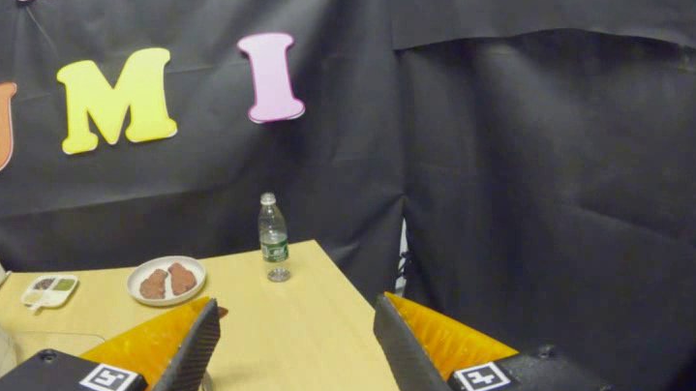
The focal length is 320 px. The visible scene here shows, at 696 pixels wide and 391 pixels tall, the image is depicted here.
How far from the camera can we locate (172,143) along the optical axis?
0.756m

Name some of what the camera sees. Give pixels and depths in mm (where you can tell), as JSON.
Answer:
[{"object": "plate", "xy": [166, 281], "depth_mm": 613}, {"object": "water bottle", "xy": [274, 237]}]

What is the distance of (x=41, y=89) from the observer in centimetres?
51.1

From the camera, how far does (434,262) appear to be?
1.040 meters

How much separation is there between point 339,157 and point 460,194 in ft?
1.336

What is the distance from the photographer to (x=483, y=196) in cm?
82.7

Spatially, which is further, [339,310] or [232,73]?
[232,73]

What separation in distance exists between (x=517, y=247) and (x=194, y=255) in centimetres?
92.9

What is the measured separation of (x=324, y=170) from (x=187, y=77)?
21.09 inches

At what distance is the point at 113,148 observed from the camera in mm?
678

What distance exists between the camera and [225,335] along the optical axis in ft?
1.579

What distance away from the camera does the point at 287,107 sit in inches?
34.44

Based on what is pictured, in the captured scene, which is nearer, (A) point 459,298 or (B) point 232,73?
(B) point 232,73

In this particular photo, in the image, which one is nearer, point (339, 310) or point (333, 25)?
point (339, 310)

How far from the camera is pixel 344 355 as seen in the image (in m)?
0.449

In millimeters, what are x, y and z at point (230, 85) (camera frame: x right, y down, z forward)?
(-324, -356, 791)

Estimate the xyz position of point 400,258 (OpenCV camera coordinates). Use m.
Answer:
(0.214, 0.284, 1.212)

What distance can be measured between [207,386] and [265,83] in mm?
845
